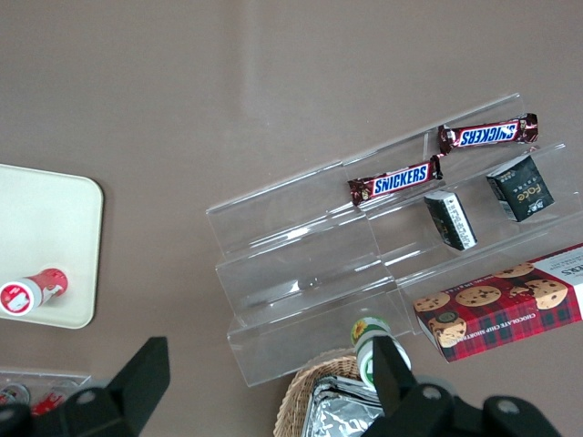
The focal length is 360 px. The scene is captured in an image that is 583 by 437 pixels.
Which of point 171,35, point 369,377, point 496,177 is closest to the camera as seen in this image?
point 369,377

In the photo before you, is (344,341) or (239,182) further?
(239,182)

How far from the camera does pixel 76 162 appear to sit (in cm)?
57.8

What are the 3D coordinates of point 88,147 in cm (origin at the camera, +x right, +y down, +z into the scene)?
(-32.9, -10.7, 57.5)

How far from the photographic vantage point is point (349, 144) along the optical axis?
22.54 inches

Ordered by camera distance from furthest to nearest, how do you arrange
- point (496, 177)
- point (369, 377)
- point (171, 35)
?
point (171, 35)
point (496, 177)
point (369, 377)

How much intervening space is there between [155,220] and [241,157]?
0.174 metres

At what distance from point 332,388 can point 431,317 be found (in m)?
0.204

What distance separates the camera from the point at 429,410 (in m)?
0.093

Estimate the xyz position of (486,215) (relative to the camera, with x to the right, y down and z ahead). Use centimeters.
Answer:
(30.3, -0.1, 58.0)

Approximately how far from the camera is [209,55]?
0.558 m

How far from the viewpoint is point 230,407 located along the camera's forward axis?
0.624 meters

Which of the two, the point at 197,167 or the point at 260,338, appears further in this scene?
the point at 197,167

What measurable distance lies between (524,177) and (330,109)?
0.285 meters

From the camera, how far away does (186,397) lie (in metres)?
0.624

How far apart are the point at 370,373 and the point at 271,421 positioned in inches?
14.76

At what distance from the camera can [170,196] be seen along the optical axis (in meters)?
0.582

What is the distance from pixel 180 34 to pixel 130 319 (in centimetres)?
46.4

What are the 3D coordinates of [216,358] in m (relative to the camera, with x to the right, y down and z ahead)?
(-0.137, 0.243, 0.616)

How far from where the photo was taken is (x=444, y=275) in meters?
0.550

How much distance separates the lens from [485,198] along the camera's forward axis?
57.7 cm

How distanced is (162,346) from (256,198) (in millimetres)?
450

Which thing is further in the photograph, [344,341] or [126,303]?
[126,303]
